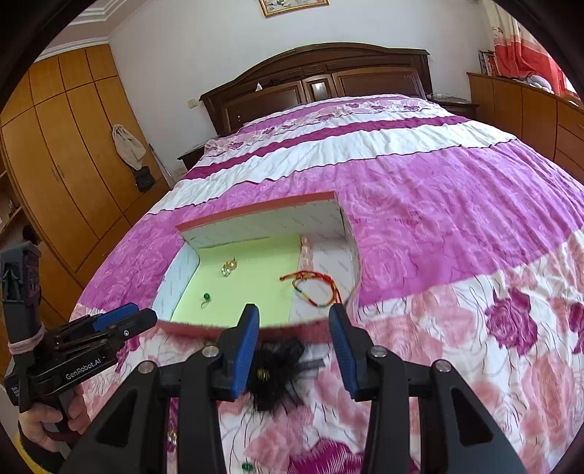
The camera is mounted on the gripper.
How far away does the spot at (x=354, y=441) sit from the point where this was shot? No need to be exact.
Approx. 5 in
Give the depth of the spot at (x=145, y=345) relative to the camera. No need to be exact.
Approx. 11 in
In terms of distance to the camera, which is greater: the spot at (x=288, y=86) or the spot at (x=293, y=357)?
The spot at (x=288, y=86)
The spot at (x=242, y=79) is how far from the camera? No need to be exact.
Approx. 57 in
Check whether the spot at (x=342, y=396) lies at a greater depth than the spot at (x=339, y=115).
Nope
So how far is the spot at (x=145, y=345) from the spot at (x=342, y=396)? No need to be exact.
Approx. 11 in
